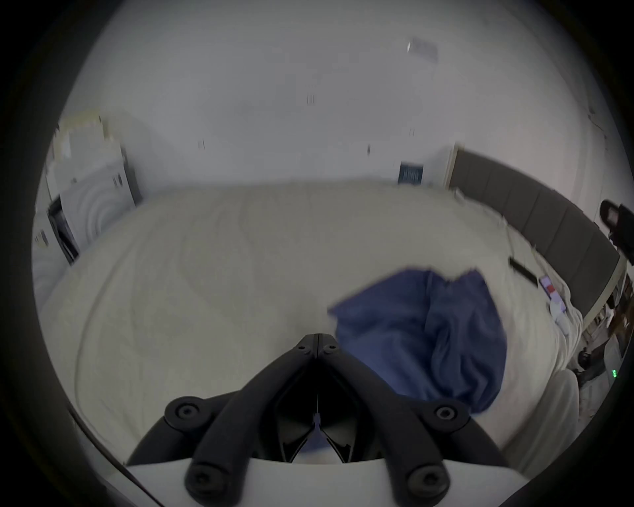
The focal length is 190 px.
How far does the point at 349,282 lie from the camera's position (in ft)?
1.170

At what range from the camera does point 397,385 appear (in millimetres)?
183

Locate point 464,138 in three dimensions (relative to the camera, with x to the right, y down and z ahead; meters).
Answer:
(1.021, -0.808, 0.865)

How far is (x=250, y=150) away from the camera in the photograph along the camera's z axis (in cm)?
90.7

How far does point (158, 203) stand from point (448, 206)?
1.428m

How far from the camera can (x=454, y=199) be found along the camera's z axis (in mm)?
787

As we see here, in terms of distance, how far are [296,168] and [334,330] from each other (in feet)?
3.138

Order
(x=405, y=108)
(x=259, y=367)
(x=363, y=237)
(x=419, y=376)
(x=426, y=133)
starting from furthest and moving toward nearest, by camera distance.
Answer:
(x=426, y=133), (x=405, y=108), (x=363, y=237), (x=259, y=367), (x=419, y=376)

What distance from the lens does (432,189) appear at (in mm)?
892

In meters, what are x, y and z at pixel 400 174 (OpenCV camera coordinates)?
(0.530, -0.509, 1.051)

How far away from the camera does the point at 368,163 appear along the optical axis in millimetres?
1005

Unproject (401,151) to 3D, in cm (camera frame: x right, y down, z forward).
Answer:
(50.9, -62.7, 96.2)

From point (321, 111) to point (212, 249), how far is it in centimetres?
89.3

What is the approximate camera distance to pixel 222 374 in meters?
0.205

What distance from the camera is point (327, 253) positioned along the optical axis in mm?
423

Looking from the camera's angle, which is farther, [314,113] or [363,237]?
[314,113]

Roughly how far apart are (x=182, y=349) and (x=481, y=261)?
724mm

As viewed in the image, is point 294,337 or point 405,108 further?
point 405,108

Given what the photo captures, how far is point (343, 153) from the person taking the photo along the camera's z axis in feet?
3.165

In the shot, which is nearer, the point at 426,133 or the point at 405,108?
the point at 405,108

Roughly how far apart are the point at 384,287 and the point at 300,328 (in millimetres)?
163

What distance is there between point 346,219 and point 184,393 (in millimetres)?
566

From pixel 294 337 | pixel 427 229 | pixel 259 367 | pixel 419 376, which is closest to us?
pixel 419 376
